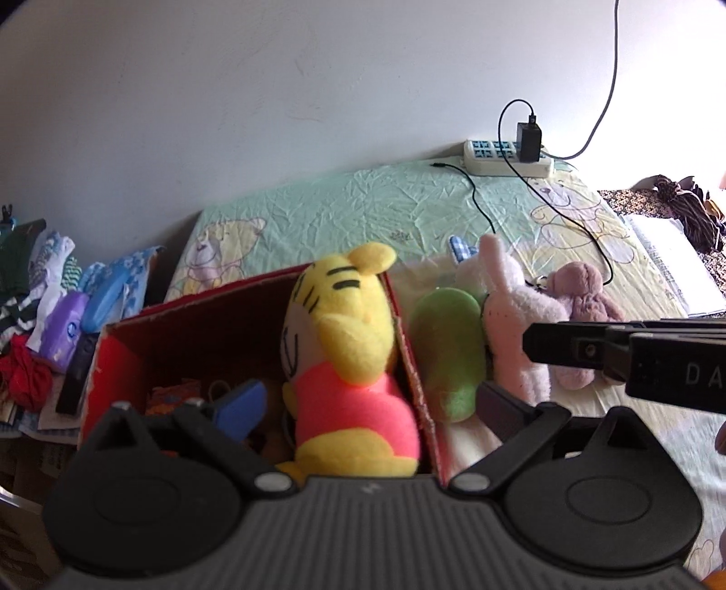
Query: In terms of distance to the camera, which is greater: the yellow tiger plush at <350, 363> or the red cardboard box at <123, 345>?
Result: red cardboard box
Query: Is the point at <492, 75> farther from the camera than the bunny at <517, 318>, or is it the other way around?
Result: point at <492, 75>
Query: Find the depth of the point at <564, 303>. (in cm) A rough figure will do. Leave out the unit.
Result: 32
Query: Tell me the distance from the camera to the point at <475, 371>. (in cm) A rough figure will do. Leave out the unit.
Result: 27
Query: Estimate, in the real 3D scene, the distance from the bunny at <517, 318> to the red cardboard box at <123, 345>. (in cm) A rough figure will do. Leave out the unit.
Result: 39
Query: Give me the range from the camera to the point at <506, 378>. (in cm) A rough figure will do. Leave out the unit.
Result: 26
Query: Could you check which is nearer to the camera, the point at <198, 106> or the point at <562, 525>?
Result: point at <562, 525>
Query: What's the distance to the point at <663, 280> from the camera position? (in cm) A rough figure will do. Leave out the unit.
Result: 37
